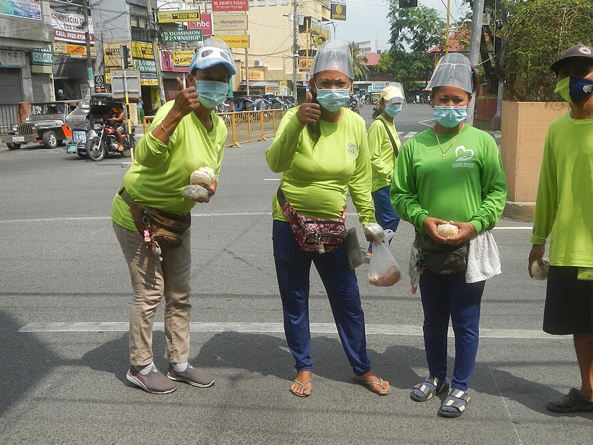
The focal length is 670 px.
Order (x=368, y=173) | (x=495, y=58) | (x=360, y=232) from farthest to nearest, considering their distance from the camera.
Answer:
(x=495, y=58)
(x=360, y=232)
(x=368, y=173)

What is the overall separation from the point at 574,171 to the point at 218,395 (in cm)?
242

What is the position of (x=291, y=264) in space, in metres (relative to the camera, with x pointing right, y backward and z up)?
(-0.03, -3.96, -0.25)

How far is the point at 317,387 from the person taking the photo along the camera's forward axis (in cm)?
416

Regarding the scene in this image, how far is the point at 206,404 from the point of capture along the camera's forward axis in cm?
395

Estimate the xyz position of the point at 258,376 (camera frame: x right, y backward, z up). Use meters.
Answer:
(-0.25, -4.34, -1.01)

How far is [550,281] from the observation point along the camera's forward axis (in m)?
3.59

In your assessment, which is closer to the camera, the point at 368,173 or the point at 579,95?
the point at 579,95

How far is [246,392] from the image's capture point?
4.10 meters

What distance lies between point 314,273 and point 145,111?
4123 centimetres

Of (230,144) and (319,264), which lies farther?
(230,144)

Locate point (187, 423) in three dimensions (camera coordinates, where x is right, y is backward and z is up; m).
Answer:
(-0.60, -3.70, -1.12)

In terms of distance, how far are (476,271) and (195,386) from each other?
6.17ft

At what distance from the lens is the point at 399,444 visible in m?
3.39

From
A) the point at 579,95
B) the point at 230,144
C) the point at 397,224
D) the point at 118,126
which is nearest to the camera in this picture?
the point at 579,95

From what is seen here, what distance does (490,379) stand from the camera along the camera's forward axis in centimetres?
420

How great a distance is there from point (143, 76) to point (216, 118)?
45.2m

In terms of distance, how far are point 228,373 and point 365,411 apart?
3.44 feet

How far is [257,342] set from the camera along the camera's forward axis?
4.98 metres

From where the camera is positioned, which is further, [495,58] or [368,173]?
[495,58]

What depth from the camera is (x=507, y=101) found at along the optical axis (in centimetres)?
997

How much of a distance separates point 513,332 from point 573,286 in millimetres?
1599

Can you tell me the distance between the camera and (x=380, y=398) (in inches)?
156
